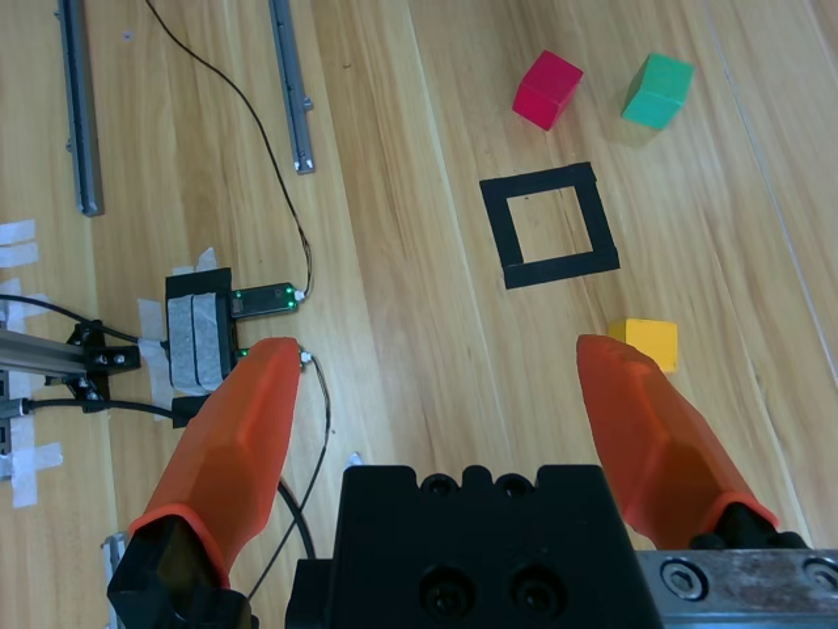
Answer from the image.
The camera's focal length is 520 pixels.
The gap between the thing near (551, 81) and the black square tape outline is 33 millimetres.
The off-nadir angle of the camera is 12 deg.
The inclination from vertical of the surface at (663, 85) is 89 deg.
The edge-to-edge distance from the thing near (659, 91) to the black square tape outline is 55 millimetres.
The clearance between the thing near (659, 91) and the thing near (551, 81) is 44 millimetres.
